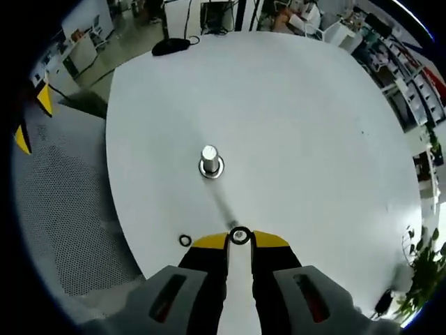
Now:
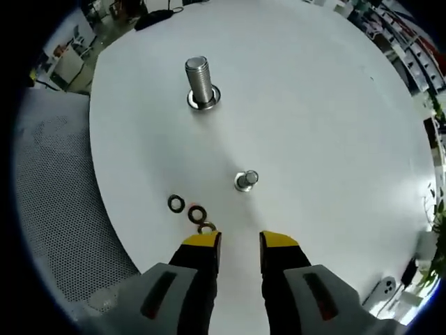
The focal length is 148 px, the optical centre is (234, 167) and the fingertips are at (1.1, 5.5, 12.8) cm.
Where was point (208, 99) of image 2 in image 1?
[215, 169]
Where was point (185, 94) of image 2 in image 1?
[196, 160]
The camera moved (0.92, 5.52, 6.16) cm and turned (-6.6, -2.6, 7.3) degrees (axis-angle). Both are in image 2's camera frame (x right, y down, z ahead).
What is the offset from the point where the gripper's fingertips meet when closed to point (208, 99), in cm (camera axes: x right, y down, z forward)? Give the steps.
In image 1: (215, 169)
Lens distortion: too large to triangulate
Estimated depth ≈ 14.0 cm
Right of the camera ≈ -2.7 cm
Down from the camera ≈ -7.1 cm
From the fingertips = (right, down, depth) − fingertips = (-2.7, -7.1, 14.0) − (1.1, 5.5, 12.8) = (-3.8, -12.6, 1.2) cm
Between the fingers? no
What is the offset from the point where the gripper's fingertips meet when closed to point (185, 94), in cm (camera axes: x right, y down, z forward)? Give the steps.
In image 1: (196, 160)
Lens distortion: too large to triangulate
Estimated depth ≈ 16.2 cm
Right of the camera ≈ -6.1 cm
Down from the camera ≈ -9.2 cm
From the fingertips = (right, down, depth) − fingertips = (-6.1, -9.2, 16.2) − (1.1, 5.5, 12.8) = (-7.2, -14.7, 3.4) cm
Between the fingers? no
